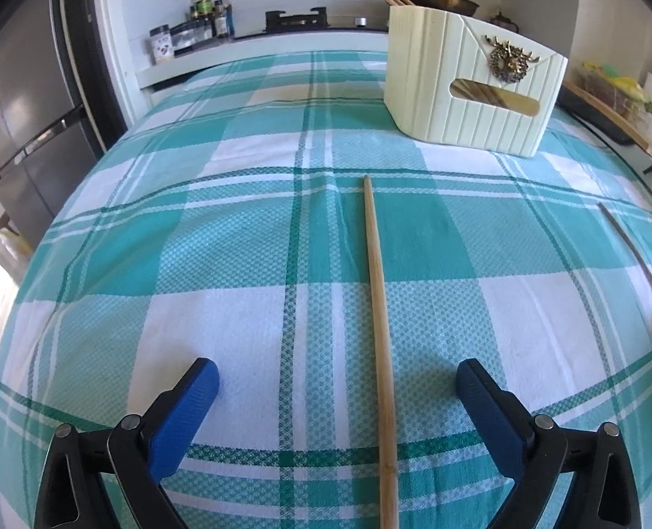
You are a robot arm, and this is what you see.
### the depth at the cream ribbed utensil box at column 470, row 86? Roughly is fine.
It's roughly 18cm from the lens.

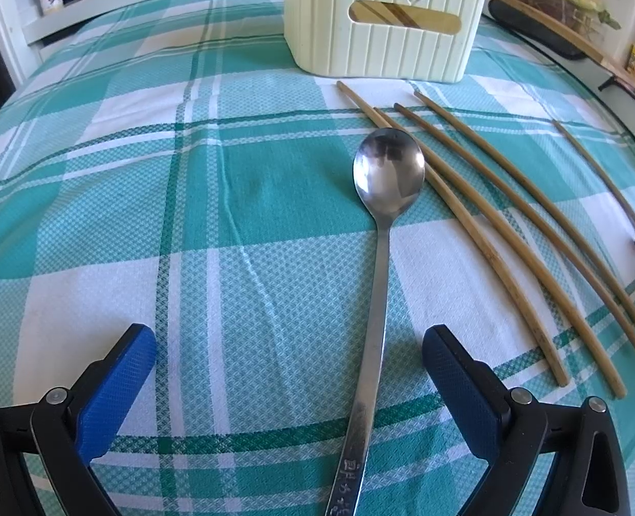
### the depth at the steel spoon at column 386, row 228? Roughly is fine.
It's roughly 14cm from the lens.

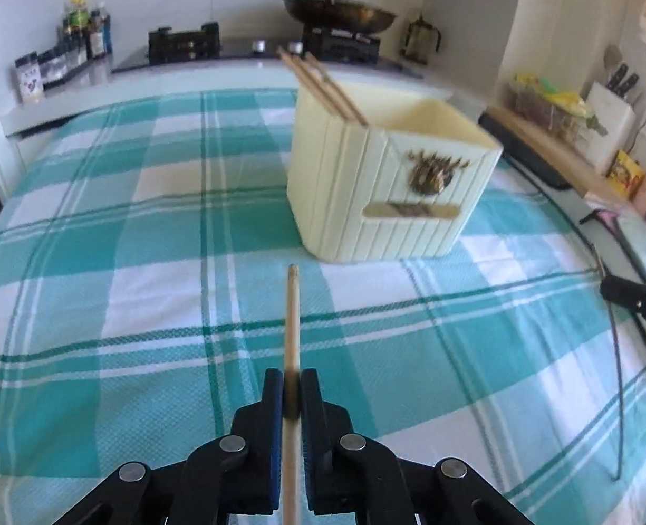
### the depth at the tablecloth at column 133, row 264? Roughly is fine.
It's roughly 24cm from the lens.

